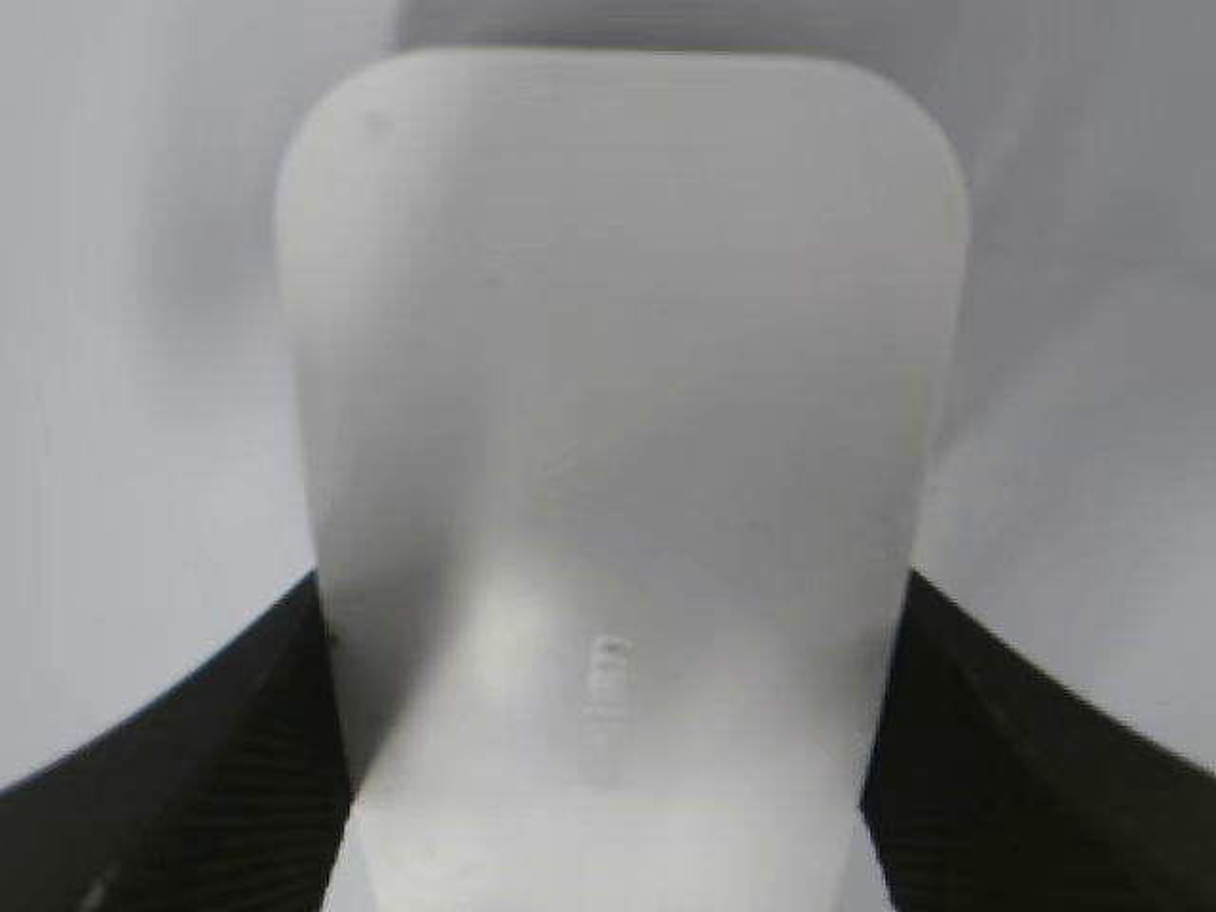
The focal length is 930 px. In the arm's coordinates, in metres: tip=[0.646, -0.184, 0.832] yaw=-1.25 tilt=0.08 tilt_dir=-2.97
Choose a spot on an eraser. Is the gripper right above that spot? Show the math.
Eraser: at (618, 477)
Spot straight below the gripper: (603, 616)
Offset right in the image ≈ 0.002 m
Offset up in the image ≈ 0.031 m
Image right, in the arm's axes = (cos(yaw), sin(yaw)) = (cos(-1.25), sin(-1.25)) = (0.315, -0.949)
Image up, in the arm's axes = (-sin(yaw), cos(yaw)) = (0.949, 0.315)
Move = offset right × image right + offset up × image up = 0.002 × (0.315, -0.949) + 0.031 × (0.949, 0.315) = (0.030, 0.008) m
Goal = tip + move = (0.646, -0.184) + (0.030, 0.008) = (0.676, -0.176) m
Length of the move = √(0.030² + 0.008²) = 0.031 m
Lined up (within 0.02 m)? 0.031 ≥ 0.02, so no
